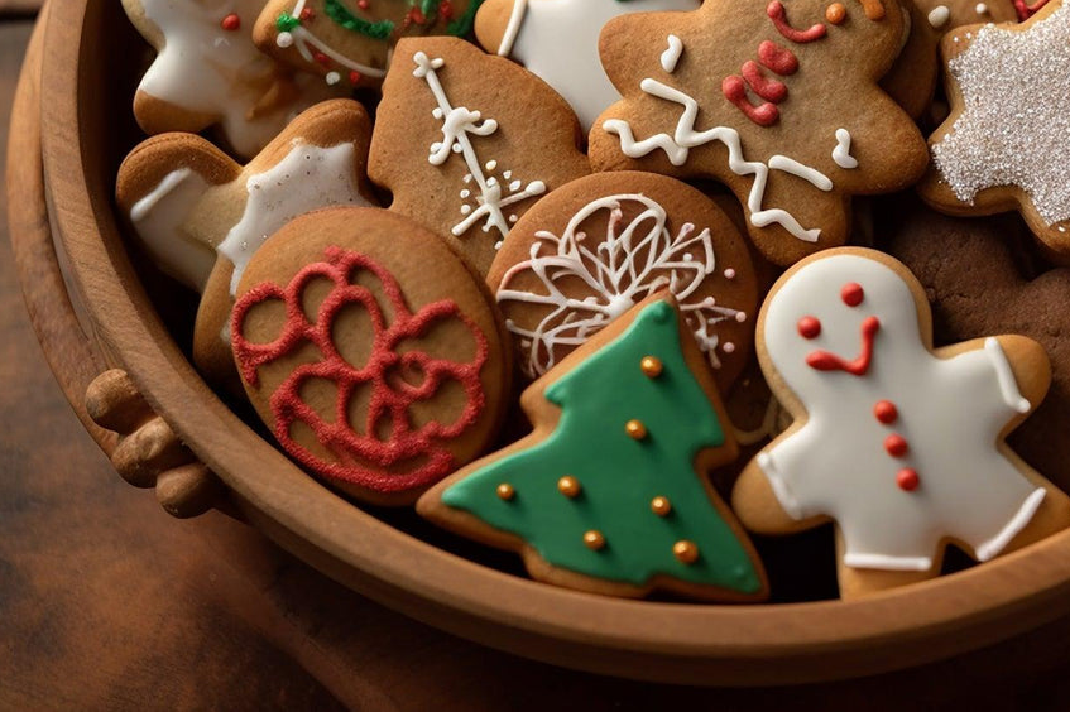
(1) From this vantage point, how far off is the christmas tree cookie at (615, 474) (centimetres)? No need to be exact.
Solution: 60 cm
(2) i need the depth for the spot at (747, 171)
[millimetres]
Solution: 632 mm
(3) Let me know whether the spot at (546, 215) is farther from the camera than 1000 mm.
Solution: No
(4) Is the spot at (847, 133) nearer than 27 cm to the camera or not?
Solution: No
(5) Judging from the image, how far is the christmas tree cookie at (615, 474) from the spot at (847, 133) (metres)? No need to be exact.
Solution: 0.10 m
